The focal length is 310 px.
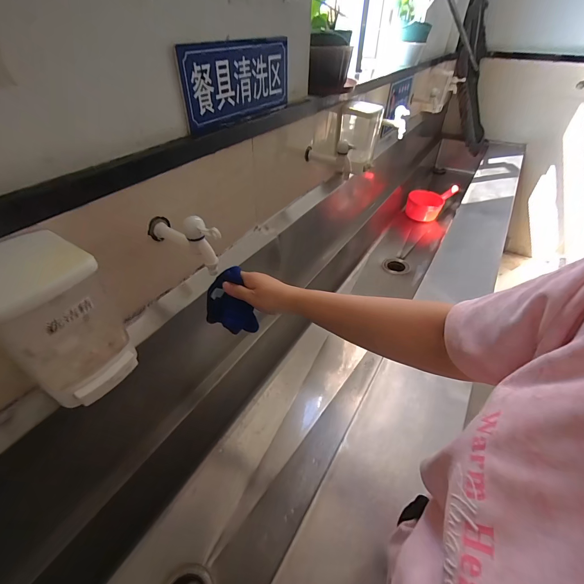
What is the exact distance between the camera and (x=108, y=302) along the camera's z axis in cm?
49.0

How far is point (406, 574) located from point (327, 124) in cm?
103.5

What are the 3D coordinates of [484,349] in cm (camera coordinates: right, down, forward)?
(18.5, 5.5, 30.0)

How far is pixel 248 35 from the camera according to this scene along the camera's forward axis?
1.867 feet

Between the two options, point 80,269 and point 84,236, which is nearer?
point 80,269

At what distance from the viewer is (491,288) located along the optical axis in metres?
0.92

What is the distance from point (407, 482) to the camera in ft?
1.85

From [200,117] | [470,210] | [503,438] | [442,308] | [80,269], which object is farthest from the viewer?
[470,210]

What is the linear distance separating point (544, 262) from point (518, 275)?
0.556ft

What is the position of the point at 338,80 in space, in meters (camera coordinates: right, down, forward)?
(0.118, -0.542, 0.802)

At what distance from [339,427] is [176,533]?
43.5 cm

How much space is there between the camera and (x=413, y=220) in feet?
5.46

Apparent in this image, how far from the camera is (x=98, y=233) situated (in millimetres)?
490

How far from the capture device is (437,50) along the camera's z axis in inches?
59.84

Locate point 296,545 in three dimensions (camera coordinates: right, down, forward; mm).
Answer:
(7, 387, 477)

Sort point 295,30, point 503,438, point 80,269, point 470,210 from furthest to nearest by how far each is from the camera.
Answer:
point 470,210 > point 295,30 > point 80,269 > point 503,438

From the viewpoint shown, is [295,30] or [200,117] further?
[295,30]

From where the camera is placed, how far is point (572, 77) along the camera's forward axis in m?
1.61

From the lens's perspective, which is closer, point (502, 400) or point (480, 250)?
point (502, 400)

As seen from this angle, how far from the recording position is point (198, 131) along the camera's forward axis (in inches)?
20.74

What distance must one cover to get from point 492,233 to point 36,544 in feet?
4.77

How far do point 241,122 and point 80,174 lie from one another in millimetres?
315

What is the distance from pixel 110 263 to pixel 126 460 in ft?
1.34
